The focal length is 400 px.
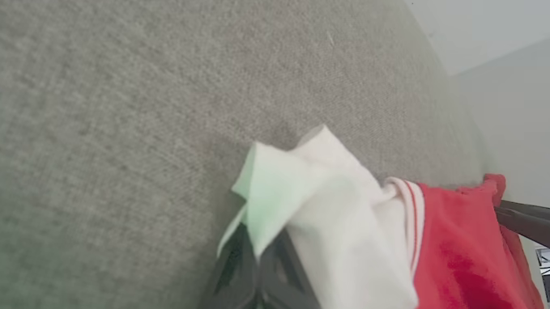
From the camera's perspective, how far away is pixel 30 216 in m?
0.07

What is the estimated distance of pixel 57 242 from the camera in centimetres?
6.8

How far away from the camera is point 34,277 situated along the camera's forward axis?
64 mm

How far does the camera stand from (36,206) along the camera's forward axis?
67mm

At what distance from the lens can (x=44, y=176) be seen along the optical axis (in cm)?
6.8

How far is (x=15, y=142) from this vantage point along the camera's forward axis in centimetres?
6.6
